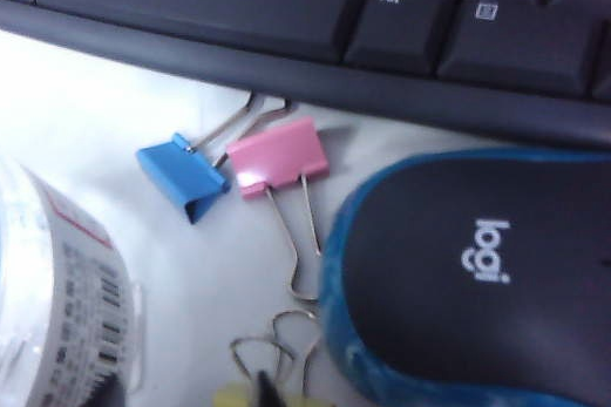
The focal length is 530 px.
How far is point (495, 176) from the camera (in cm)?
10.2
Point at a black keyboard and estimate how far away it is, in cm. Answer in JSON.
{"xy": [435, 8], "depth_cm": 13.6}
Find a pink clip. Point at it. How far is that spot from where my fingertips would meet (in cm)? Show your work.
Where the fingertips would meet: pixel (192, 379), depth ~ 9.6 cm
Pink clip: pixel (273, 158), depth ~ 14.8 cm
Forward = object depth - fingertip depth = 14.8 - 9.6 = 5.2 cm
Right of the fingertips ~ 1.8 cm
Down from the fingertips ~ -4.1 cm
Total distance = sqrt(forward**2 + right**2 + down**2) = sqrt(5.2**2 + 1.8**2 + (-4.1)**2) = 6.9 cm
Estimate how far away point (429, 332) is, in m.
0.095
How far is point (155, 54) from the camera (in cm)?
17.0
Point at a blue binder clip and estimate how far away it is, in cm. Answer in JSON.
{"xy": [177, 164], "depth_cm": 15.6}
